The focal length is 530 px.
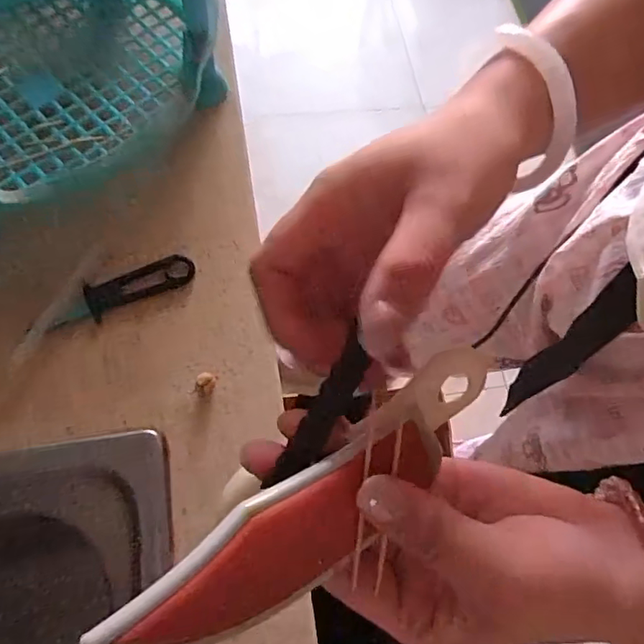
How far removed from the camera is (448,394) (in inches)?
8.15

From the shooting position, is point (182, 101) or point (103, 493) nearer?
point (103, 493)

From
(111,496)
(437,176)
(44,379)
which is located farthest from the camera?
(44,379)

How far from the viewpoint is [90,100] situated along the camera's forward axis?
15.79 inches

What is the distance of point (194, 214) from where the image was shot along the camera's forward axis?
37.7cm

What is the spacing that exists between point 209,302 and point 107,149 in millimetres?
131

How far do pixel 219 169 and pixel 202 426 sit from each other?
0.613 feet

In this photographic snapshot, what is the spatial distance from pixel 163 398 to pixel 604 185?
34.7 centimetres

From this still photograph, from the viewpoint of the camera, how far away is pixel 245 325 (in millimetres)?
360

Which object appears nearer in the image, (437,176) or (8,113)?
(437,176)

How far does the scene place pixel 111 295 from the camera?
1.156ft

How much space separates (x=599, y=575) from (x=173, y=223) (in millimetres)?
319

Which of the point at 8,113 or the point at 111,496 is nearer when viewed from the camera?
the point at 111,496

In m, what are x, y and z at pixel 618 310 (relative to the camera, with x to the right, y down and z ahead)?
(0.192, -0.007, 0.342)

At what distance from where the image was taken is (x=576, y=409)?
413 mm

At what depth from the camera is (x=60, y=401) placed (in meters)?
0.32

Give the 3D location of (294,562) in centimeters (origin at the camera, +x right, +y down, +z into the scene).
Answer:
(-0.8, 7.2, 15.7)

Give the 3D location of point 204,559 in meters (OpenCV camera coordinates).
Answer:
(-0.032, 0.064, 0.143)

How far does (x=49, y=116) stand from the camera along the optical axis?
0.39 metres

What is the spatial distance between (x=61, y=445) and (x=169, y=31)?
34.4cm

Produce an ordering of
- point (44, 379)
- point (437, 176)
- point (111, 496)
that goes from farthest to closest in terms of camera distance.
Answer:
point (44, 379), point (111, 496), point (437, 176)

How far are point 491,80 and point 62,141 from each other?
1.008ft

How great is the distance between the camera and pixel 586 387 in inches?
15.50
